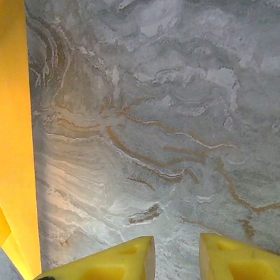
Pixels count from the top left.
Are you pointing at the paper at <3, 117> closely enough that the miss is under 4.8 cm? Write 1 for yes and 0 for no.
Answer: 0
